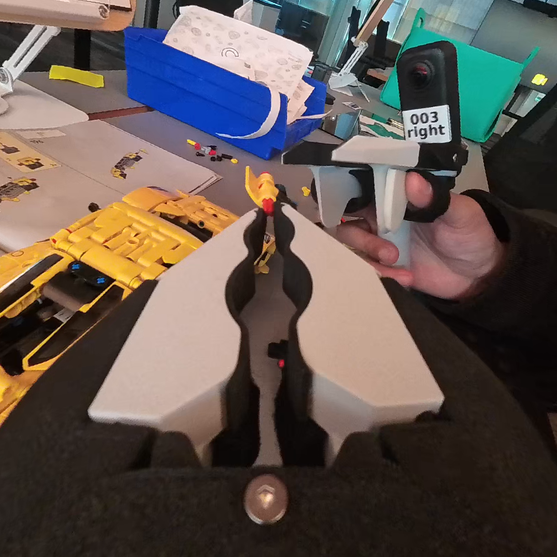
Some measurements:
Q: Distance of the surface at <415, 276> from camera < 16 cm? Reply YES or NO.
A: NO
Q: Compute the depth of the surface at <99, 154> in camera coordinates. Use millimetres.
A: 405 mm
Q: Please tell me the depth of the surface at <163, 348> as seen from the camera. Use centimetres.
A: 7.8 cm
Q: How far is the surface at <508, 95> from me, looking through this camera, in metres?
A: 1.159 m
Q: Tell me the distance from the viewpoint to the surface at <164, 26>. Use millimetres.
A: 4049 mm
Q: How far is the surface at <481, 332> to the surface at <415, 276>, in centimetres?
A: 8.2 cm
